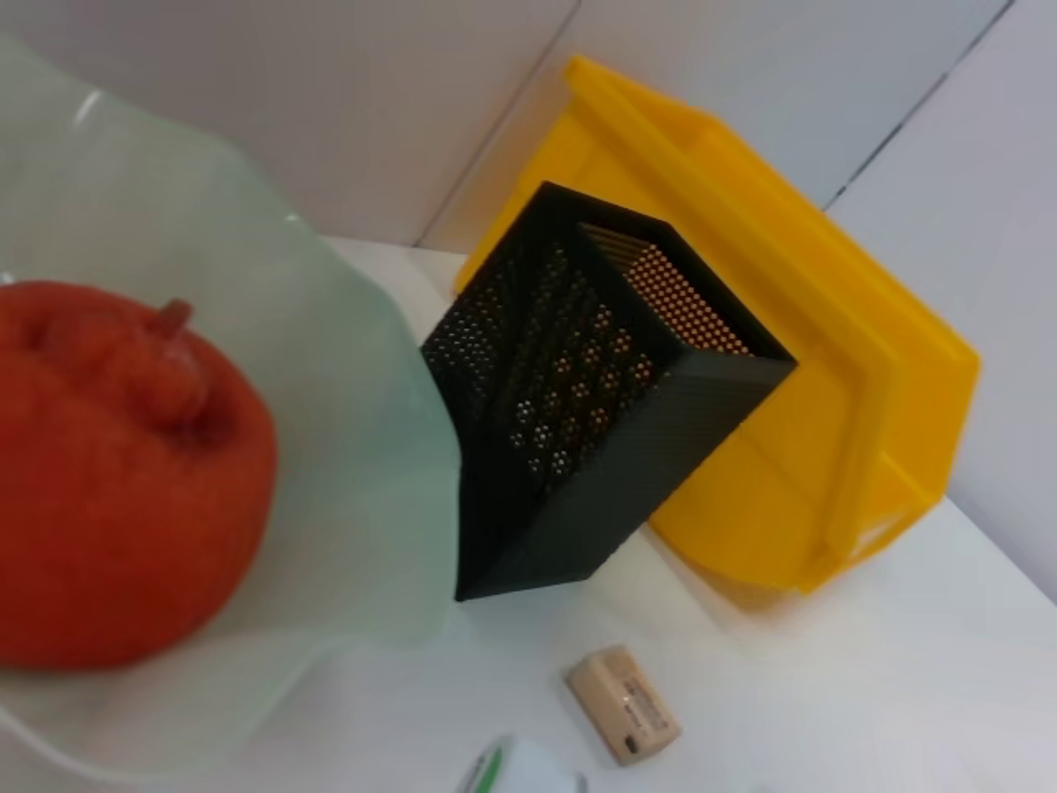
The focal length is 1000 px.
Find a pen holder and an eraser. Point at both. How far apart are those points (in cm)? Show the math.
Pen holder: pixel (595, 415), depth ≈ 27.8 cm
Eraser: pixel (623, 706), depth ≈ 29.8 cm
Difference across the image ≈ 8.7 cm
Depth difference = 29.8 - 27.8 = 2.0 cm
Distance = √(difference across the image² + depth difference²) = √(8.7² + 2.0²) = 8.9 cm
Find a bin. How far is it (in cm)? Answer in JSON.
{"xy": [793, 331], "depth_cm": 36.6}
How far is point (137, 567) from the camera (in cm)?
19.5
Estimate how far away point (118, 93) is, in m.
0.32
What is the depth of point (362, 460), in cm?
26.8
